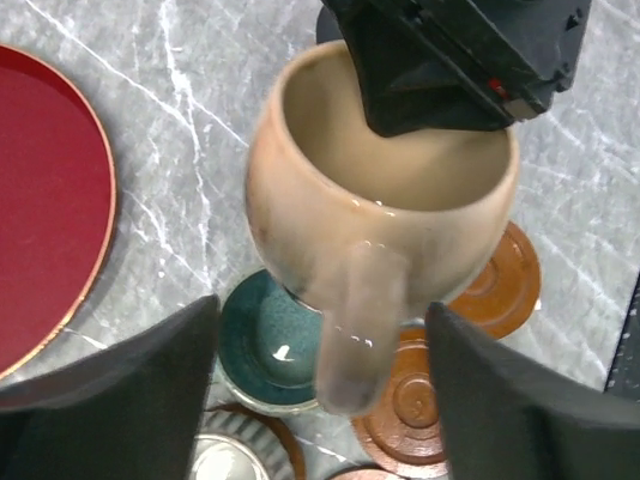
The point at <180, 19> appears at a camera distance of 44.2 cm.
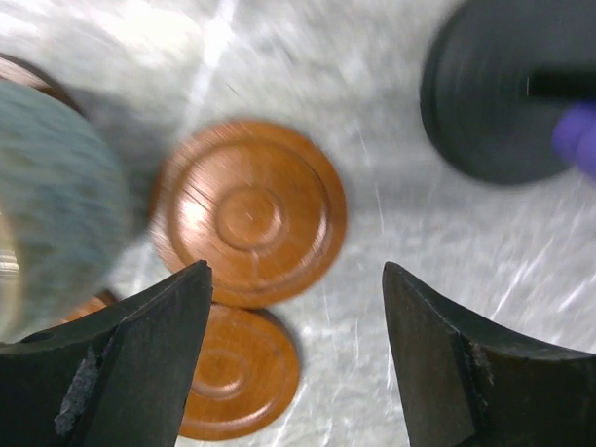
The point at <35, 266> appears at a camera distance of 12.7 cm.
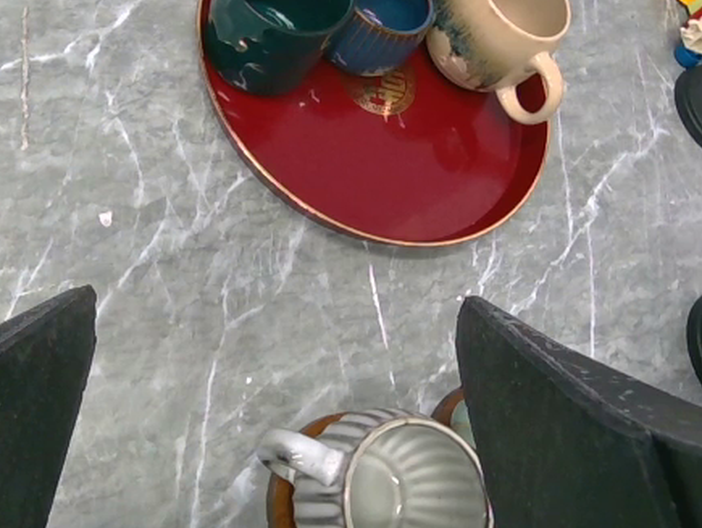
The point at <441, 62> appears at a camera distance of 50.6 cm.
